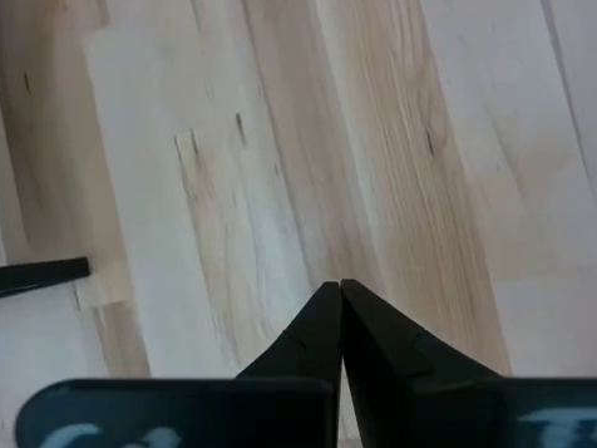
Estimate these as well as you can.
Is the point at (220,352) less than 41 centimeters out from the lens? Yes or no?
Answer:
Yes.
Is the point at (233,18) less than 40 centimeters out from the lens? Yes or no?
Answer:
Yes.
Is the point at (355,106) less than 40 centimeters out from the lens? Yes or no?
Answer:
Yes.
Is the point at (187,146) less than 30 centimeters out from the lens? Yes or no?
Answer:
Yes.
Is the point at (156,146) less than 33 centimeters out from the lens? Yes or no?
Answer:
Yes.
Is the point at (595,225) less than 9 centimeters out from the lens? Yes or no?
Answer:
No.
